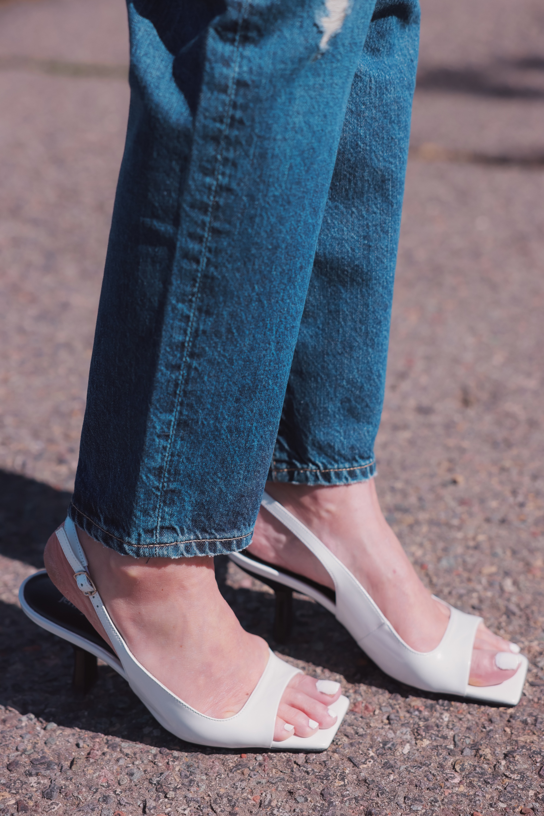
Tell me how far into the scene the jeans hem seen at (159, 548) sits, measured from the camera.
About 725 millimetres.
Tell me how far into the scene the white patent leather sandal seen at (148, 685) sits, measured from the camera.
About 782 millimetres.
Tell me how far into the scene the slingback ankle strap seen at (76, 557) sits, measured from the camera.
About 773 millimetres.
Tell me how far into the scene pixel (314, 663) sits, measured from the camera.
About 913 millimetres.
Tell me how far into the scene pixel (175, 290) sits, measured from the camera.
About 673 millimetres.
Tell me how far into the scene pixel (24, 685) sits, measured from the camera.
About 873 millimetres.
